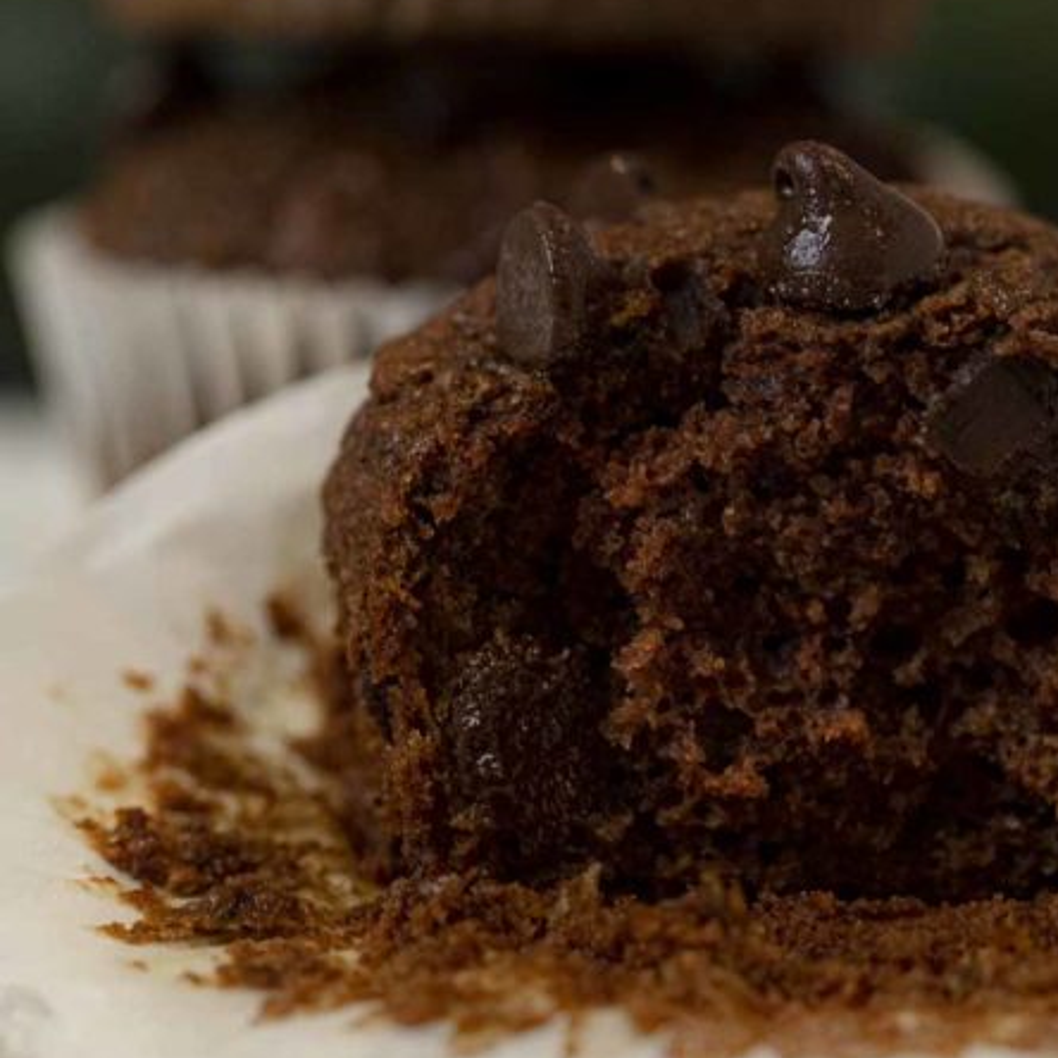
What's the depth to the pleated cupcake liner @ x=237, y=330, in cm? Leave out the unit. 32
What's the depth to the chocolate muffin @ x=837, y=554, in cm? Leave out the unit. 23
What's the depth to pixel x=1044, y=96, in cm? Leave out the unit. 42
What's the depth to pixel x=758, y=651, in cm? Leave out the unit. 23
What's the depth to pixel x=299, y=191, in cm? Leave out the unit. 33
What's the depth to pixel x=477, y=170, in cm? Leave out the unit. 32
